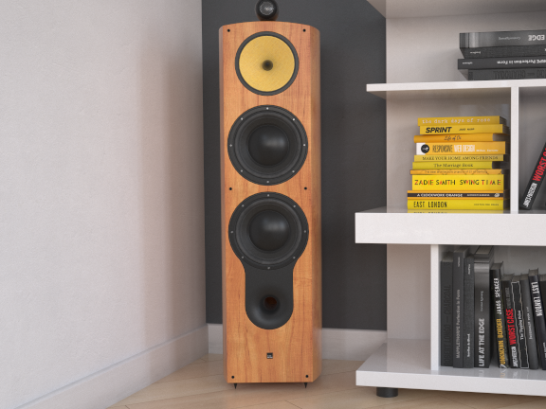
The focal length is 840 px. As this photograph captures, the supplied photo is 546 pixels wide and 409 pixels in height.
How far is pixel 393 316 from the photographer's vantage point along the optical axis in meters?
2.63

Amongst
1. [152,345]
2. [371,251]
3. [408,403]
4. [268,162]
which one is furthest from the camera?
[371,251]

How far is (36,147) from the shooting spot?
6.38 ft

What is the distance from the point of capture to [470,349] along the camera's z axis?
2200mm

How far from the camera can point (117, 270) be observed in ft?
7.51

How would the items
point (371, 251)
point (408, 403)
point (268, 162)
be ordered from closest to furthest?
point (408, 403)
point (268, 162)
point (371, 251)

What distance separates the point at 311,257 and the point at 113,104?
669 mm

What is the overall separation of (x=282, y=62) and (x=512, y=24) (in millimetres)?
728

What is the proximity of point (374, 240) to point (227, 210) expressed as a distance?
42cm

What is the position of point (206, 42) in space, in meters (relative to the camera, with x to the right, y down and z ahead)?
(-0.22, -0.54, 2.82)

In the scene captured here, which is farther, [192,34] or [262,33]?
[192,34]

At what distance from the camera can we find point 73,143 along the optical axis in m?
2.09

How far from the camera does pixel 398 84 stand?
2299 mm

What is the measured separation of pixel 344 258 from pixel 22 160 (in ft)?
3.78

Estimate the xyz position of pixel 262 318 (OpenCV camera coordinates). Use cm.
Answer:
(-3, 32, 233)

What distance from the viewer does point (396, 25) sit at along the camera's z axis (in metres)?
2.59

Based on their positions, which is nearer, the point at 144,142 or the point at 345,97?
the point at 144,142

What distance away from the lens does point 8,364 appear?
1.85 metres

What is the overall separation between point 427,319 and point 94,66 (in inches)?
49.0

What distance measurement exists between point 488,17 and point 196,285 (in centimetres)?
126

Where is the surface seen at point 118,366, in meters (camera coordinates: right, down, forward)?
(-0.41, 0.43, 2.27)

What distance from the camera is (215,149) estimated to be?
111 inches

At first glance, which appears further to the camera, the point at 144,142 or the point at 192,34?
the point at 192,34
